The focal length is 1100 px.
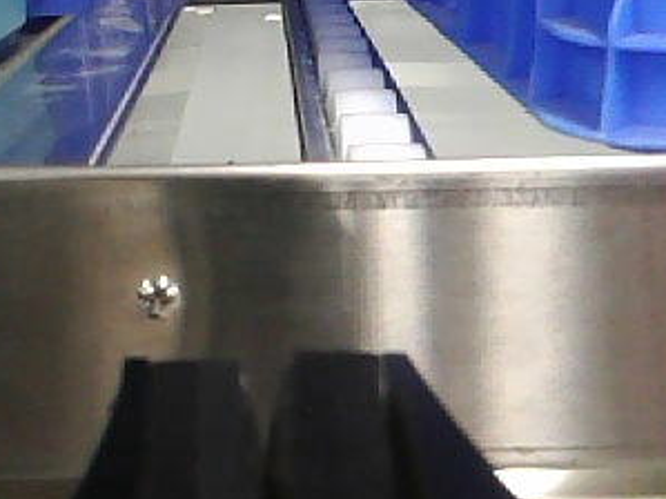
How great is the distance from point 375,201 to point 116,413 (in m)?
0.117

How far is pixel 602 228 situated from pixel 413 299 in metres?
0.040

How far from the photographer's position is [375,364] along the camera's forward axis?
10.9 centimetres

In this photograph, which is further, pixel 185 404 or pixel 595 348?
pixel 595 348

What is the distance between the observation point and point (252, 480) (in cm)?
9.1

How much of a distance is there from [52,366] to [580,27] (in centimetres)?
15.8

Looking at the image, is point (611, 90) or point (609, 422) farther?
point (611, 90)

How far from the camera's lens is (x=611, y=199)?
0.220 metres

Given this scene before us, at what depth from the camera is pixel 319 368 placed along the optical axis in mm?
107

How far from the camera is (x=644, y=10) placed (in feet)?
0.893

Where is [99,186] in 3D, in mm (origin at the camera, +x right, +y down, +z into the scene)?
(-47, -13, 219)

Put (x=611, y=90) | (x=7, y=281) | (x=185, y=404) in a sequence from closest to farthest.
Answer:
(x=185, y=404) → (x=7, y=281) → (x=611, y=90)

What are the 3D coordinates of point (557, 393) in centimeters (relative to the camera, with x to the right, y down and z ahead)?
(4.6, 2.9, 23.3)

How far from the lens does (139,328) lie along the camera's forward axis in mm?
232

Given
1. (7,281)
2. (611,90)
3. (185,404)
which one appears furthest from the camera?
(611,90)

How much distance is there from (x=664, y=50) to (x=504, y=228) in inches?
3.25

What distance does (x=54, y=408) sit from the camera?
0.233 meters

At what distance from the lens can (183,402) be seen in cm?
10.0

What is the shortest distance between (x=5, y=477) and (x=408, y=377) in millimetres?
154

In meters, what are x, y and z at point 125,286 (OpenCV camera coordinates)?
(-0.043, 0.008, 0.227)

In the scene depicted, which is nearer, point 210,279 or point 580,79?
point 210,279

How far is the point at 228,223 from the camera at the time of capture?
0.213 metres

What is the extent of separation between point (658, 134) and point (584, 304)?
0.073 metres
